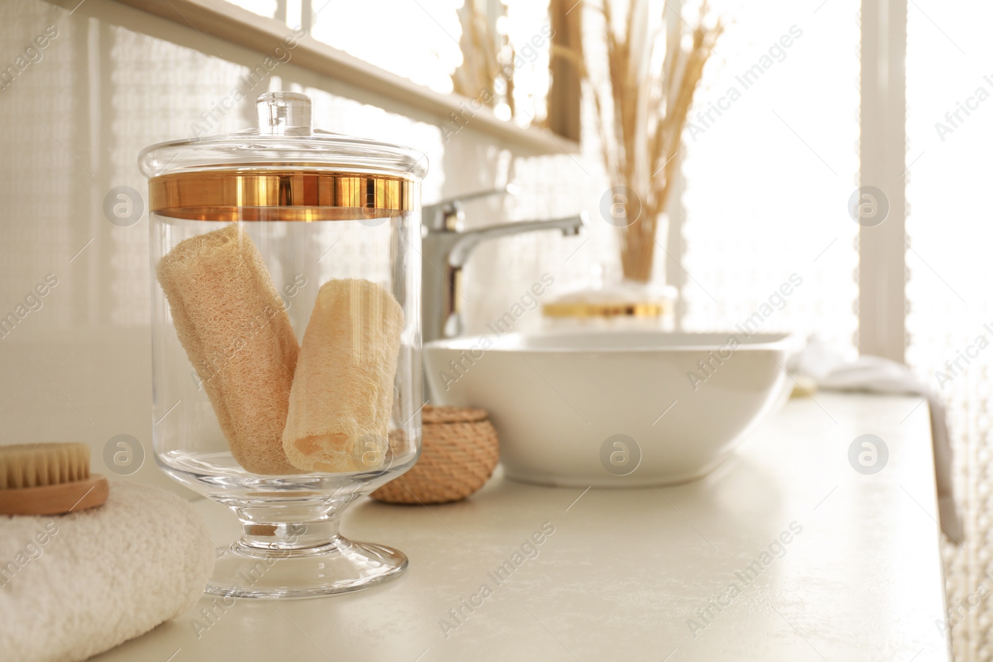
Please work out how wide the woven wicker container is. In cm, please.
Best guess: 9.7 cm.
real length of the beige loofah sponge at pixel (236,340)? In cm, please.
About 14.1 cm.
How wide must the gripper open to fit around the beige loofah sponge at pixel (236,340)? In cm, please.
6.0 cm wide.
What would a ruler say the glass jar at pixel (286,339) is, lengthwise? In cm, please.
29.3 cm end to end.
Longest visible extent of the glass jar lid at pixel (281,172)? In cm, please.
I'd guess 16.4 cm.
